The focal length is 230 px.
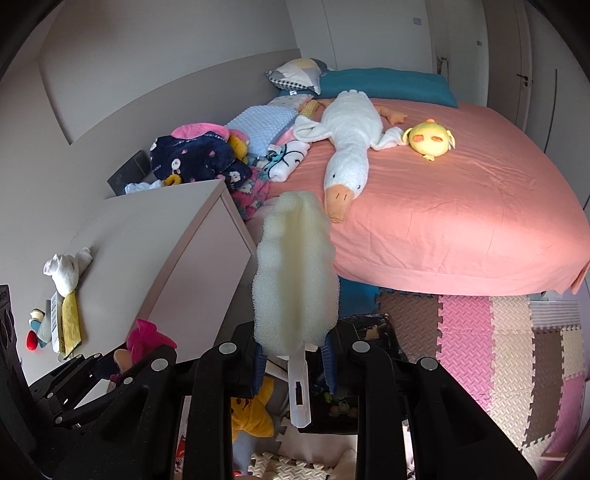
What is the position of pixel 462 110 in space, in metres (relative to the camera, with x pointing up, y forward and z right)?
(1.018, 1.093, 1.237)

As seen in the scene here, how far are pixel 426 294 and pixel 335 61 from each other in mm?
2588

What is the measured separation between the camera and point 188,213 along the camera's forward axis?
0.296 metres

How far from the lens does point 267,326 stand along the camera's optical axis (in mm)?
85

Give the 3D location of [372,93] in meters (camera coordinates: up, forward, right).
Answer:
(1.143, 1.321, 0.571)

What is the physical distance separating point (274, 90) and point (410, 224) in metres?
1.498

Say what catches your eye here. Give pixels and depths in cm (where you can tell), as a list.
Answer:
- plastic handle [299, 387]
- white foam sponge [295, 269]: 9.4 cm

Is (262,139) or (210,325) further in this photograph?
(262,139)

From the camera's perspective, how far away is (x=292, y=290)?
9.0 cm

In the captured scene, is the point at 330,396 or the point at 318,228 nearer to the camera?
the point at 318,228

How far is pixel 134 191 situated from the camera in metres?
0.560

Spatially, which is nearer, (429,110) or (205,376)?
(205,376)

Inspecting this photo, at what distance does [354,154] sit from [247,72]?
1.055 meters

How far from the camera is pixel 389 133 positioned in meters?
0.815

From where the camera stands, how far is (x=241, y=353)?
0.258ft

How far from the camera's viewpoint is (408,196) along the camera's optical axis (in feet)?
2.061

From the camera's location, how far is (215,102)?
90.1cm

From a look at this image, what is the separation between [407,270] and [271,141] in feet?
2.285
